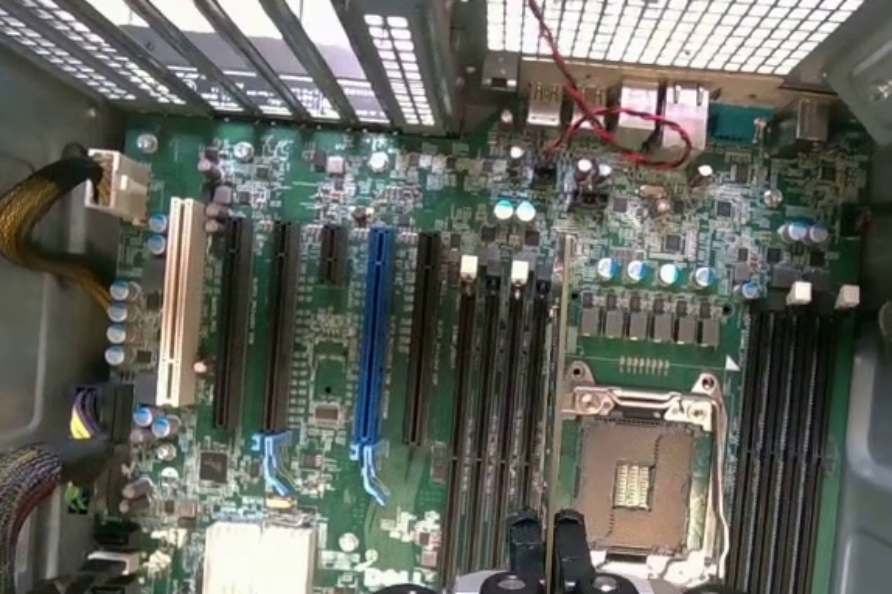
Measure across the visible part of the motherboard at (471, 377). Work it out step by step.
Physical span ~ 30.7 cm
Edge pixels: (134, 385), (847, 370)
Apparent span = sqrt((847 - 134)**2 + (385 - 370)**2) = 713 px
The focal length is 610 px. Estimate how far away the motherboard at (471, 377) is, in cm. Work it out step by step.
Depth = focal length * physical span / apparent span = 610 * 30.7 / 713 = 26.3 cm
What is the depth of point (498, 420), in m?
0.26
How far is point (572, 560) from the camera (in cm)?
13.0
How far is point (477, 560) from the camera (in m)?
0.26
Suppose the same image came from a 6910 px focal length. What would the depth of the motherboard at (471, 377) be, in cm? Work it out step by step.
Depth = focal length * physical span / apparent span = 6910 * 30.7 / 713 = 297.5 cm
